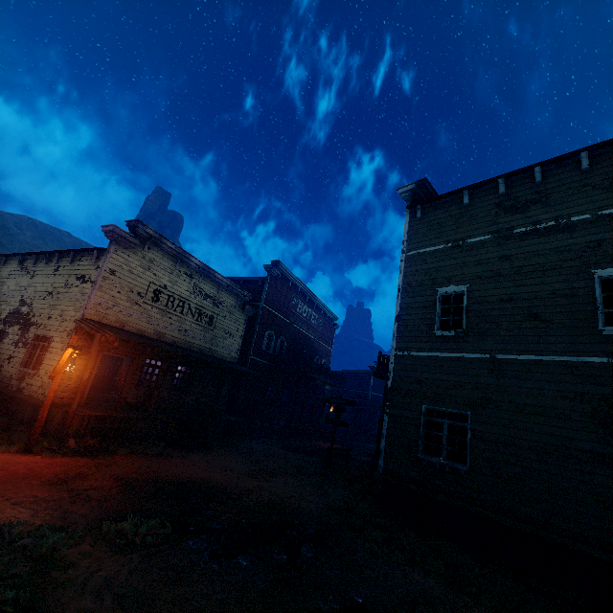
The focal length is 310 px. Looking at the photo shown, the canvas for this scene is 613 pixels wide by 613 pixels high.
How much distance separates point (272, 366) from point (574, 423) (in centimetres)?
1948

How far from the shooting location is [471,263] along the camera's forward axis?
404 inches

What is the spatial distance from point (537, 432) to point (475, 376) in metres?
1.92

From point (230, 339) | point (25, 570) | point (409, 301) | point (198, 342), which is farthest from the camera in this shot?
point (230, 339)

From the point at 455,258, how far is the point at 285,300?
17119 mm

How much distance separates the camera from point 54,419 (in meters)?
10.5

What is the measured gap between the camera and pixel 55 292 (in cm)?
1334

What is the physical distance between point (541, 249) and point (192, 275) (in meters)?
15.3

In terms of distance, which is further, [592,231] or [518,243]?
[518,243]

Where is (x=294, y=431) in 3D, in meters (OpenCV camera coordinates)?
(-0.88, 9.20, 22.56)

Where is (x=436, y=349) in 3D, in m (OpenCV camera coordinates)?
(4.28, 1.41, 10.11)

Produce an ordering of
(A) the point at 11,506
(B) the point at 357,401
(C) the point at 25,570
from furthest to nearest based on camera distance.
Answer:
(B) the point at 357,401 → (A) the point at 11,506 → (C) the point at 25,570

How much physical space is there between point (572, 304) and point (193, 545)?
10.3m

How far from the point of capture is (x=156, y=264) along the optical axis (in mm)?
14766

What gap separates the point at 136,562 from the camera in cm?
468

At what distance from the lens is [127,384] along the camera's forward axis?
13.6 meters

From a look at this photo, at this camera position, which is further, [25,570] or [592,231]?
[592,231]

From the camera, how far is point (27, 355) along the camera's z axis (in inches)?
495

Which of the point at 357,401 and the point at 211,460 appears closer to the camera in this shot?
the point at 211,460

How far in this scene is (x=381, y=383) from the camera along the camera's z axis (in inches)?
1491

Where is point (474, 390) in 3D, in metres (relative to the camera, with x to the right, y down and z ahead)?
(4.90, 2.44, 8.93)

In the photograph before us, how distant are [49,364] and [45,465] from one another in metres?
5.14

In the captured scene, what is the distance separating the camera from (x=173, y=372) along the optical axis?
16.0 metres
